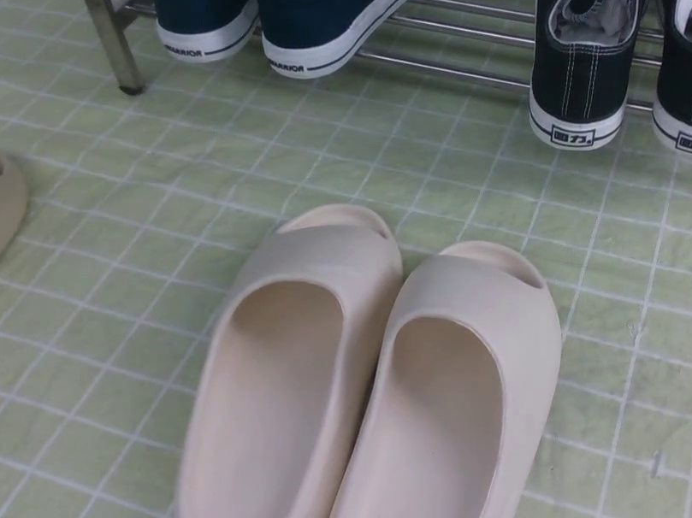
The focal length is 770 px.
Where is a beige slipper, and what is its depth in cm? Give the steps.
Position in the image: (442, 381)
Opposite edges: (373, 383), (541, 434)
Apparent size = √((541 - 373)² + (434 - 383)²) = 176 px
True size ≈ 10.4 cm
Depth = focal length × true size / apparent size = 770 × 10.4 / 176 = 45.5 cm
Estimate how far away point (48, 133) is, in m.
0.701
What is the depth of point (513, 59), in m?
0.745
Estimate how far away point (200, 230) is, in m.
0.616
